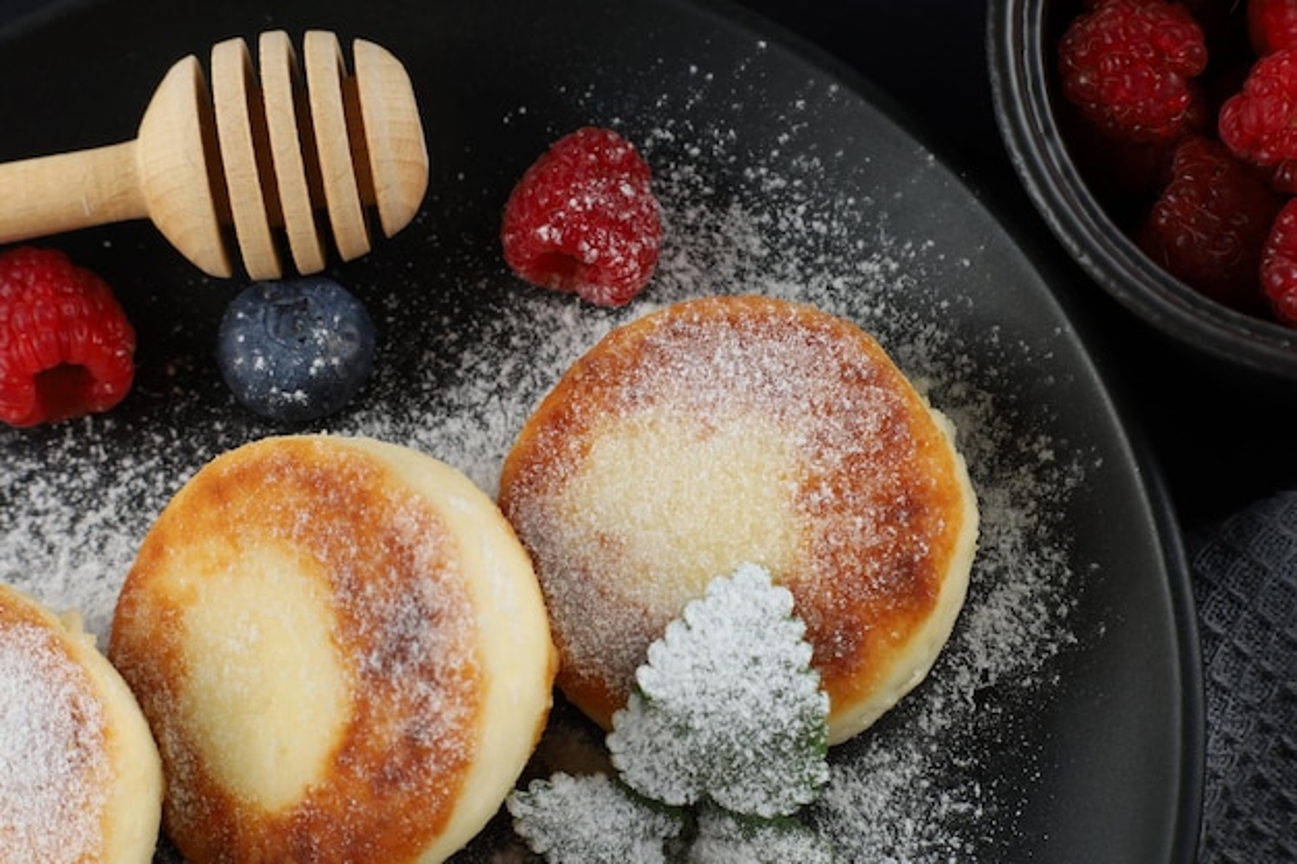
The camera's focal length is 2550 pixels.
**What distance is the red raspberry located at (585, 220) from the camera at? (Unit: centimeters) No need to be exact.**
about 30 centimeters

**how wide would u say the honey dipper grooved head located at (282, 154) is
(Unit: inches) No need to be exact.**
about 1 inch

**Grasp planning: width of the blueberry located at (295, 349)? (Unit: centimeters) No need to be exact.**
about 2 centimeters

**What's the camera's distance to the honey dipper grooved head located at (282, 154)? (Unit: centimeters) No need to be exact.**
about 29 centimeters

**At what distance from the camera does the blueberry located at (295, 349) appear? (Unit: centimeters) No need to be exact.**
about 30 centimeters

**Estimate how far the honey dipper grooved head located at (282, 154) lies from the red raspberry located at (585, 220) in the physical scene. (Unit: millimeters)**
about 36 millimeters

